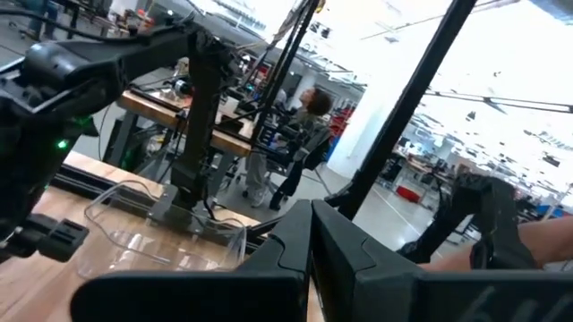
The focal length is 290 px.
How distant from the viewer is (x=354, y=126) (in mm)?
5441

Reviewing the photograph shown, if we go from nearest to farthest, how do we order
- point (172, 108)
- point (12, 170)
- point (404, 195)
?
point (12, 170)
point (172, 108)
point (404, 195)

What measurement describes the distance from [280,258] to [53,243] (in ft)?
1.101

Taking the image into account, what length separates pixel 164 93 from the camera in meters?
1.900

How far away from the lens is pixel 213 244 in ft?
2.215

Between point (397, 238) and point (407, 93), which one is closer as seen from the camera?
point (407, 93)

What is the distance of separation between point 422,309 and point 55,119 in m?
0.334

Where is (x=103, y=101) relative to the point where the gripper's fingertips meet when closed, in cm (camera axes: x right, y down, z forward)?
(-21.2, -8.7, 20.4)

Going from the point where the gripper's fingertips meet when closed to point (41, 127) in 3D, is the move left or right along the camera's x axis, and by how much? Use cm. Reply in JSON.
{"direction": "left", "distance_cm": 23.6}

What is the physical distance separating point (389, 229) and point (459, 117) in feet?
7.627

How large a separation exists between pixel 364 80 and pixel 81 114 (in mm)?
5638

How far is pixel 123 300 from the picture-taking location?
3.3 centimetres

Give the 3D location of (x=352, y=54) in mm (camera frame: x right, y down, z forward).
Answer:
(1190, -2033, 5374)

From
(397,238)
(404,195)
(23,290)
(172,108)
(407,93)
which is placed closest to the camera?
(23,290)

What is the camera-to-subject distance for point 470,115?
189.64 inches

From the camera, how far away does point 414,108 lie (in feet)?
2.091

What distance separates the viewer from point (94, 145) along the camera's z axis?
2725mm

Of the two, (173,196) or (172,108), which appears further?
(172,108)

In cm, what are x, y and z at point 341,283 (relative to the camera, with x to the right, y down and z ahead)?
(1.2, 2.8, 6.7)

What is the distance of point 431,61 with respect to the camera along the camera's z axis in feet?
2.011

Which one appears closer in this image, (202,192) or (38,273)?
(38,273)

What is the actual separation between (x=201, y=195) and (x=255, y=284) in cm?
66.9

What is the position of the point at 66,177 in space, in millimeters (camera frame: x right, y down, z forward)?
(-490, 32, 634)

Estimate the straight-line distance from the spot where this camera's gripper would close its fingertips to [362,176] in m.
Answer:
0.589

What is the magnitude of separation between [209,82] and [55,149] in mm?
303

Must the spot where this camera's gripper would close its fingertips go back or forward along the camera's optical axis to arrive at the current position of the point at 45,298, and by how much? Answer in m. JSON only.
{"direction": "forward", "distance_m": 0.287}

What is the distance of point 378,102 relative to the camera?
5205mm
